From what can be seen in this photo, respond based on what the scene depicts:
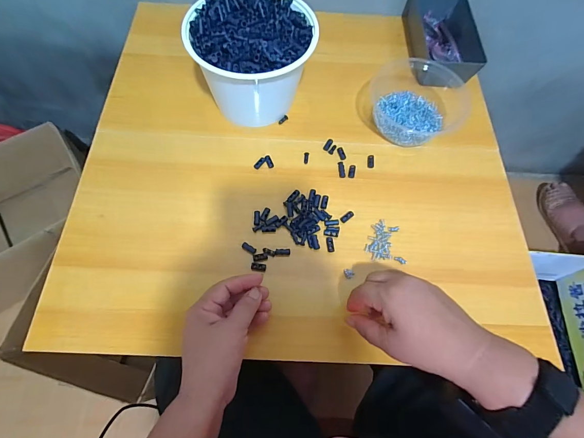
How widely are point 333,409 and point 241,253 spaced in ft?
1.781

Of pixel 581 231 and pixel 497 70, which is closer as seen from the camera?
pixel 497 70

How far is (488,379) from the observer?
0.793 ft

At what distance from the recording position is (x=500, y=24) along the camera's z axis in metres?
0.623

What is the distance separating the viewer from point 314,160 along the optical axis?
1.492ft

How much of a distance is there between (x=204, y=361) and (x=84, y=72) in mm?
774

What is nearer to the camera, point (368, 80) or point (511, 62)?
point (368, 80)

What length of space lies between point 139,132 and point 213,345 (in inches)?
13.46

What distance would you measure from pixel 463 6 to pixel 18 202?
46.21 inches

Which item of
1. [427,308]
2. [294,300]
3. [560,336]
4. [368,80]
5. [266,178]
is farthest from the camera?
[560,336]

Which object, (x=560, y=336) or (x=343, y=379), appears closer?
(x=343, y=379)

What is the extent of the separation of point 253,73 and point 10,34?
0.646 meters

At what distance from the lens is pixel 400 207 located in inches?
17.25

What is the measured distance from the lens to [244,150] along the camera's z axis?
17.99 inches

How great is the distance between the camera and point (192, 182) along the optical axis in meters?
0.435

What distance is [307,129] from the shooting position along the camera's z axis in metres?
0.474

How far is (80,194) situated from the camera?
0.404 metres

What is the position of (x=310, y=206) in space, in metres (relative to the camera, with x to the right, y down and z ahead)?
(0.024, -0.016, 0.423)

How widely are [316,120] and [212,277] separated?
278 mm

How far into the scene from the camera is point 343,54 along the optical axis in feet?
1.767

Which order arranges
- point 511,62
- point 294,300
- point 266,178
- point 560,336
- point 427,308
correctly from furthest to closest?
point 560,336 > point 511,62 > point 266,178 > point 294,300 > point 427,308

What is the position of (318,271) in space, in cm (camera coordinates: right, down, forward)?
(3.3, 6.5, 39.3)

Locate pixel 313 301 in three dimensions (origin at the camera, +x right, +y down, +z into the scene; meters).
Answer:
(0.026, 0.099, 0.378)
